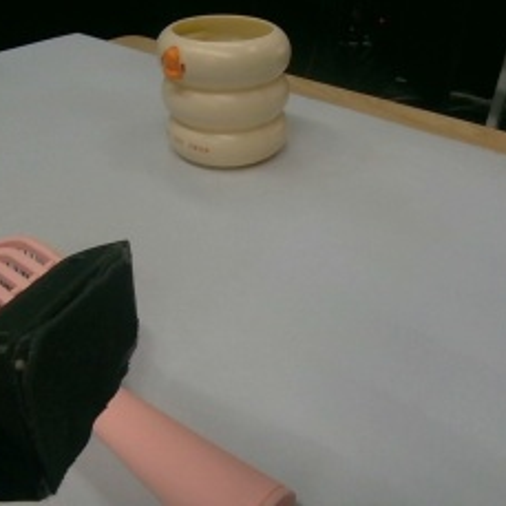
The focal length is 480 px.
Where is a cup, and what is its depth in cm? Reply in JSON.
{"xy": [224, 51], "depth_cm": 33.3}
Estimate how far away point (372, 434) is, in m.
0.211
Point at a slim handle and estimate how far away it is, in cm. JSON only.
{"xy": [191, 473], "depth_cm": 16.8}
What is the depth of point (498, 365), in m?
0.242
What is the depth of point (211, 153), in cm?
37.5
